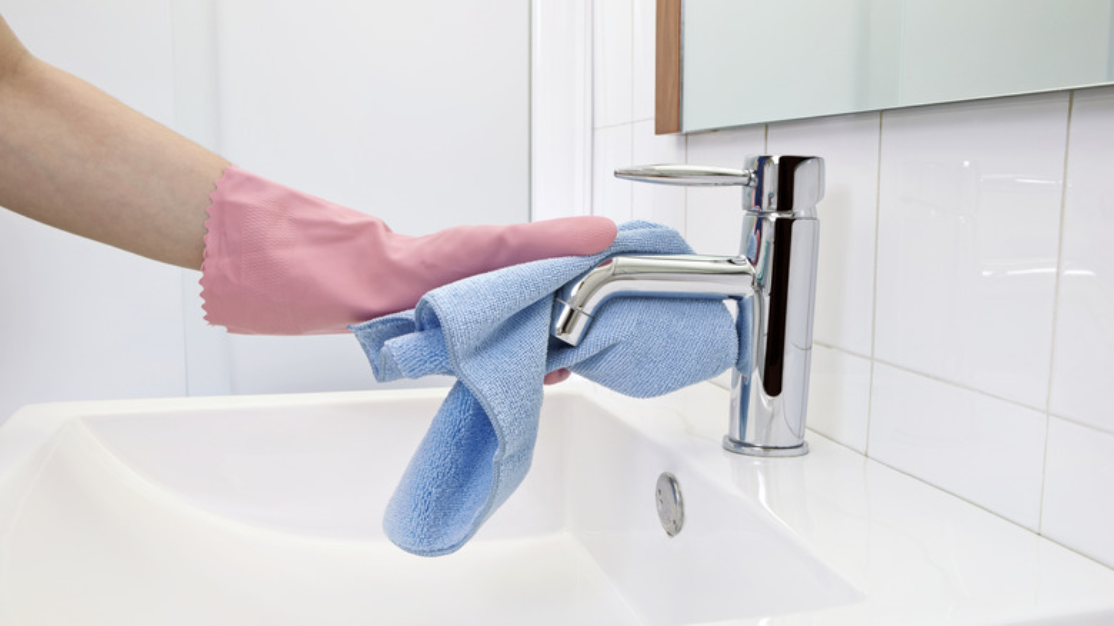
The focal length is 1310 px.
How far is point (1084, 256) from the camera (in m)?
0.597
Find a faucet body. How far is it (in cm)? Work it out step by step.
Pixel: (741, 282)
Edges: (707, 167), (773, 453)
Size in pixels = √((773 − 707)² + (453 − 167)²) = 294 px
Real size ≈ 16.1 cm
Depth = focal length × real size ÷ size in pixels = 1310 × 16.1 ÷ 294 = 71.7 cm
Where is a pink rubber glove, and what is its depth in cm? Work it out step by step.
Pixel: (347, 257)
Edges: (202, 266), (613, 240)
Size in pixels = √((613 − 202)² + (266 − 240)²) = 412 px
Real size ≈ 23.0 cm
Depth = focal length × real size ÷ size in pixels = 1310 × 23.0 ÷ 412 = 73.1 cm
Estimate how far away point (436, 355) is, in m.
0.623
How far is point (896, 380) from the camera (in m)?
0.716
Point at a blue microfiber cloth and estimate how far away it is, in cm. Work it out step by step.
Pixel: (514, 373)
Edges: (383, 522), (689, 250)
Size in pixels = √((689 − 383)² + (522 − 250)²) = 409 px
Real size ≈ 20.1 cm
Depth = focal length × real size ÷ size in pixels = 1310 × 20.1 ÷ 409 = 64.4 cm
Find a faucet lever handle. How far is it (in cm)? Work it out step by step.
Pixel: (689, 175)
Edges: (616, 172), (754, 177)
Size in pixels = √((754 − 616)² + (177 − 172)²) = 138 px
Real size ≈ 7.5 cm
Depth = focal length × real size ÷ size in pixels = 1310 × 7.5 ÷ 138 = 71.2 cm
